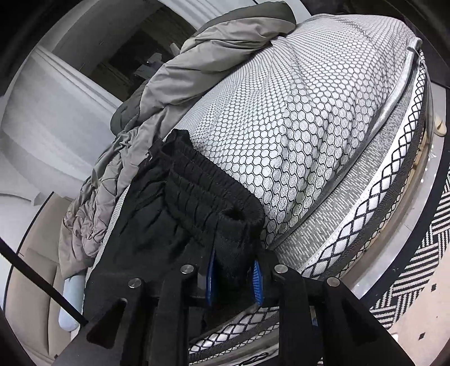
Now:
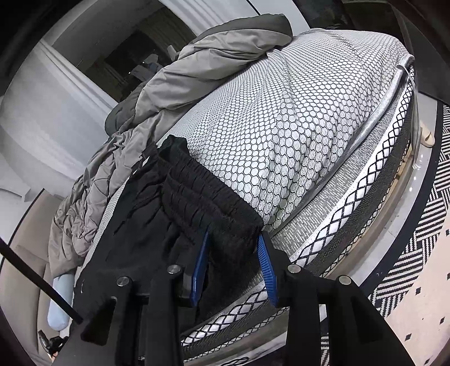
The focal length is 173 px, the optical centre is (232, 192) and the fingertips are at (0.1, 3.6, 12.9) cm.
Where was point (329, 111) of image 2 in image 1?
[345, 90]
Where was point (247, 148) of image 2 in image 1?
[255, 135]
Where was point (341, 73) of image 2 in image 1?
[352, 53]
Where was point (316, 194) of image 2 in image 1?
[336, 185]
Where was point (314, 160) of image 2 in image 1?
[334, 145]
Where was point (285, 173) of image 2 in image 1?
[302, 161]
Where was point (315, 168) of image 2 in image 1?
[335, 155]
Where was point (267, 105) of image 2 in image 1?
[276, 90]
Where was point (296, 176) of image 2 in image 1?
[314, 164]
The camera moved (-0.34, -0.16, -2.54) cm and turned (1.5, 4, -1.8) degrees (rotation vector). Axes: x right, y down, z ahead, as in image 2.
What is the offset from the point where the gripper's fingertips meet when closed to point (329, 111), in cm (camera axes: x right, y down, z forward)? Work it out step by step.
Same point in image 1: (345, 90)
Lens distortion: too large to triangulate
Estimated depth ~ 16.0 cm
Right of the camera ~ 11.1 cm
Down from the camera ~ -9.4 cm
From the fingertips = (right, down, depth) - fingertips = (11.1, -9.4, 16.0) - (0.1, 3.6, 12.9) = (11.0, -13.0, 3.1) cm
Between the fingers? no
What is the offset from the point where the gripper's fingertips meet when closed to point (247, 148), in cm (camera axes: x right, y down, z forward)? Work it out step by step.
Same point in image 1: (255, 135)
Lens distortion: small
Corrected for the turn = (255, 135) rotated by (-1.5, -4, 1.8) degrees = (244, 141)
Shift in y = 141 - 148 = -7 px, too small to triangulate
Estimated depth ~ 20.6 cm
Right of the camera ~ 1.8 cm
Down from the camera ~ -5.5 cm
From the fingertips = (right, down, depth) - fingertips = (1.8, -5.5, 20.6) - (0.1, 3.6, 12.9) = (1.7, -9.1, 7.7) cm
Between the fingers? no
